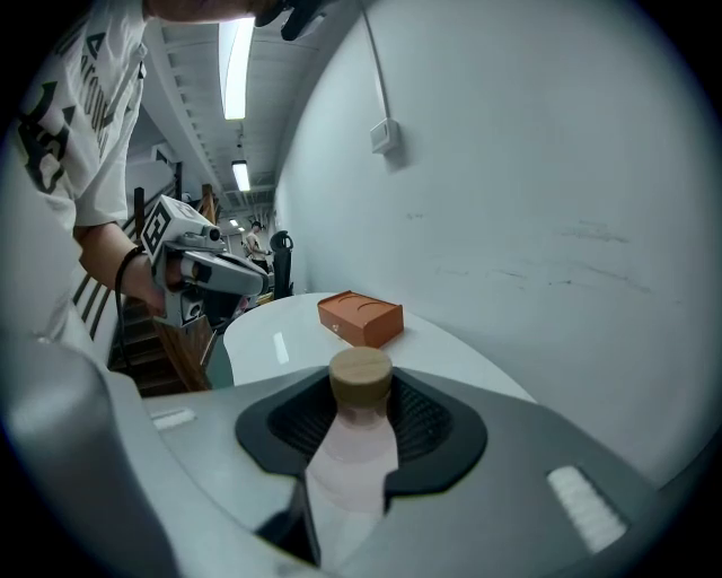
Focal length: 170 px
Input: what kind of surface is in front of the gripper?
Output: a white tabletop with a curved edge
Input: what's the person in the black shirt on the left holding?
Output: Shirt is white; a handheld gripper device
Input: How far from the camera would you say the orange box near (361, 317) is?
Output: roughly 44.0cm
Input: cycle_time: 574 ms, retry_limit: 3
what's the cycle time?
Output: 574 ms
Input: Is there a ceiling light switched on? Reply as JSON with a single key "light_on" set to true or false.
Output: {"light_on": true}
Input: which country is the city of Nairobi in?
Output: Nairobi is in Kenya.
